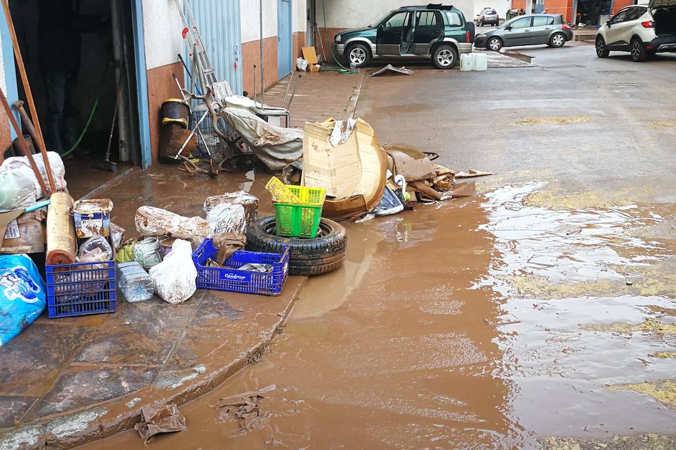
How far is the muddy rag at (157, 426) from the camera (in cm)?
318.6
